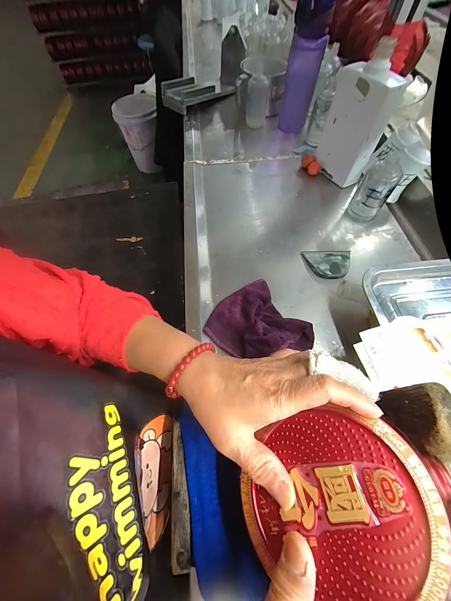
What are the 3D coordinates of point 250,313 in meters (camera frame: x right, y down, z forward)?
(0.036, 0.019, 0.334)

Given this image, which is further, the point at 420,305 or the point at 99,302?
the point at 420,305

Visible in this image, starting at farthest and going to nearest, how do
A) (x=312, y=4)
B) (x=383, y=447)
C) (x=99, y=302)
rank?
(x=312, y=4) → (x=99, y=302) → (x=383, y=447)

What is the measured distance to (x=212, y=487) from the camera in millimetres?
215

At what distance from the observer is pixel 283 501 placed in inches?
6.12

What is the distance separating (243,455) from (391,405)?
0.465ft

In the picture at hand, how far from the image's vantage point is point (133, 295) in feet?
0.983

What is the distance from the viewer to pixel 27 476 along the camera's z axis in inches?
5.57

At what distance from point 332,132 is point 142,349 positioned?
565 millimetres

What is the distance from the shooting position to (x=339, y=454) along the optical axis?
166 millimetres

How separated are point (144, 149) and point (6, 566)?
186.9 centimetres

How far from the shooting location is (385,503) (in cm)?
14.7

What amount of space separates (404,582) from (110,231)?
924 millimetres

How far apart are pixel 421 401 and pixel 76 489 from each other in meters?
0.267

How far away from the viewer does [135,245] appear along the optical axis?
0.756 m

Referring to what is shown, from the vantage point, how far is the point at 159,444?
27.2 centimetres

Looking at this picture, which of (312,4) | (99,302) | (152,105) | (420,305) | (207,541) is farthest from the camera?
(152,105)

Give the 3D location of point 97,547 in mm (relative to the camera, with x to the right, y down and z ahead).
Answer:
(-87, 169, 155)

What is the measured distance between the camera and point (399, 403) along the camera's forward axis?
0.644 feet

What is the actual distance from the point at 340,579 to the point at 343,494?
4.4 cm

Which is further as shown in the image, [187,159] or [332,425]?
[187,159]

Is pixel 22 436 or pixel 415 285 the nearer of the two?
pixel 22 436

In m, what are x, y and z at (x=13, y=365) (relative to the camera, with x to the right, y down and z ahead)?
(-0.147, 0.045, 0.157)
